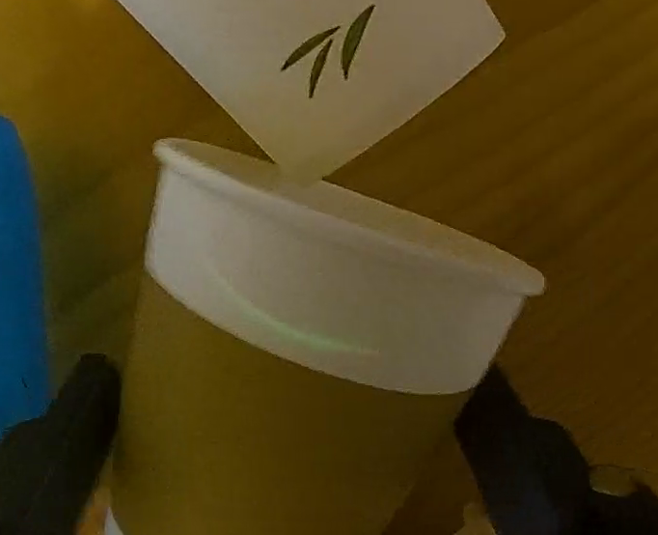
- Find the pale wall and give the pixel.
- not in view
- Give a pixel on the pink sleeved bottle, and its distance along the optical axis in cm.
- no pink sleeved bottle visible
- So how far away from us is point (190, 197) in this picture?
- about 8.0 cm
